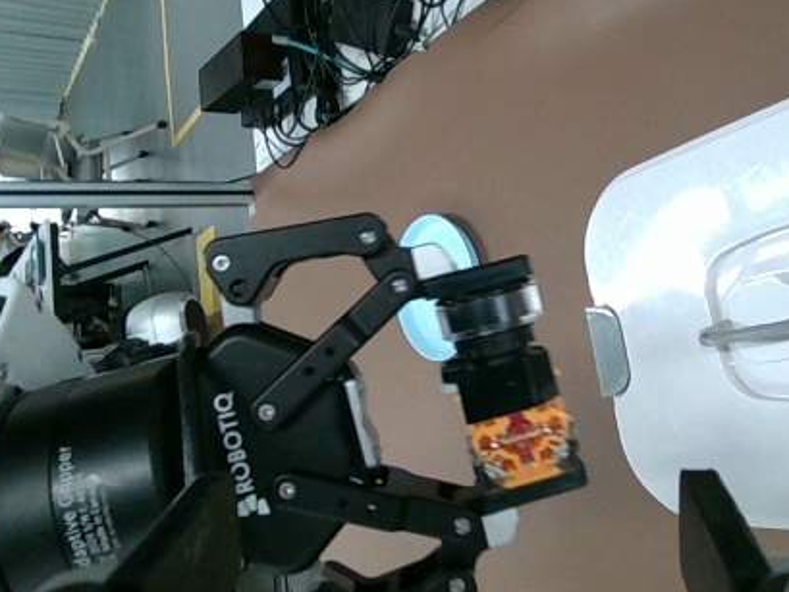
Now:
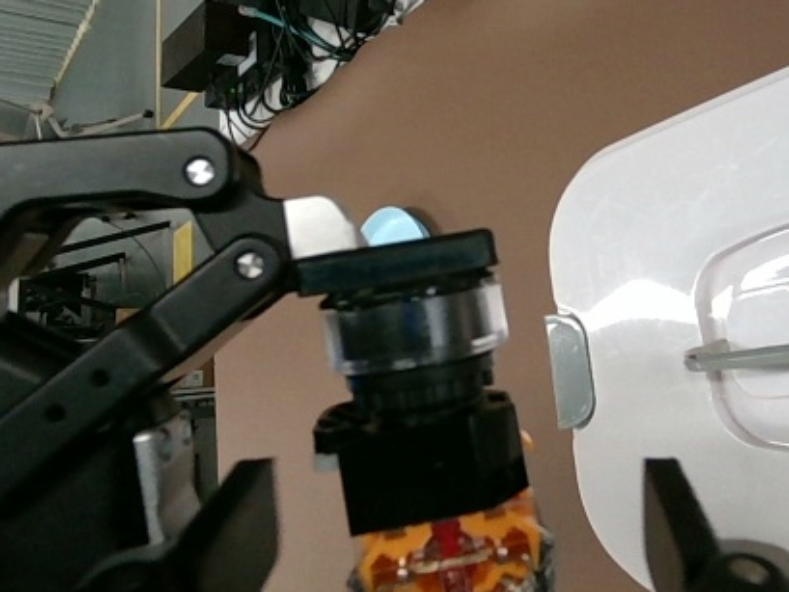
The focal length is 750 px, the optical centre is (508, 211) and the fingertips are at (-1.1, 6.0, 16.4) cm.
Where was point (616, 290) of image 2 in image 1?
[642, 285]
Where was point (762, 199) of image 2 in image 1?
[751, 211]
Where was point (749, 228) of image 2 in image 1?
[742, 234]
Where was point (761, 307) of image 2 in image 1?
[754, 294]
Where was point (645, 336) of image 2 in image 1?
[666, 320]
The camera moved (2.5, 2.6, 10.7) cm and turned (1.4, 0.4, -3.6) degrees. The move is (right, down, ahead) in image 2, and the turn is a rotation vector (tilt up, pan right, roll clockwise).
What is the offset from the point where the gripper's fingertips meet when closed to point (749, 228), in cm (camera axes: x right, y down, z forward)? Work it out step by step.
In image 1: (742, 234)
Lens distortion: small
With the camera's turn undone = (742, 234) rotated by (-1.4, -0.4, 3.6) degrees = (734, 267)
Shift in y = 267 - 228 = 39 px
Pixels from centre = 267 - 211 = 56 px
Depth = (focal length × move down - pixels from centre × move ahead) / shift = (750 × 2.6 - 56 × 10.7) / 39 = (1950 - 599.2) / 39 = 1350.8 / 39 = 34.6 cm
Right of the camera = (x - centre x) × depth / focal length = (749 - 508) × 34.6 / 750 = 11.1 cm
Down from the camera = (y - centre y) × depth / focal length = (228 - 211) × 34.6 / 750 = 0.8 cm
From the fingertips = (right, down, depth) - fingertips = (11.1, 0.8, 34.6) - (-1.1, 6.0, 16.4) = (12.2, -5.2, 18.2) cm
Between the fingers? no
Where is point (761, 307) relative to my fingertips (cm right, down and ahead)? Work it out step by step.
In image 1: (754, 294)
Lens distortion: small
With the camera's turn undone = (754, 294) rotated by (-1.4, -0.4, 3.6) degrees = (743, 328)
Shift in y = 328 - 307 = 21 px
Pixels from centre = 328 - 211 = 117 px
Depth = (focal length × move down - pixels from centre × move ahead) / shift = (750 × 2.6 - 117 × 10.7) / 21 = (1950 - 1251.9) / 21 = 698.1 / 21 = 33.2 cm
Right of the camera = (x - centre x) × depth / focal length = (761 - 508) × 33.2 / 750 = 11.2 cm
Down from the camera = (y - centre y) × depth / focal length = (307 - 211) × 33.2 / 750 = 4.2 cm
From the fingertips = (right, down, depth) - fingertips = (11.2, 4.2, 33.2) - (-1.1, 6.0, 16.4) = (12.3, -1.8, 16.8) cm
Between the fingers? no
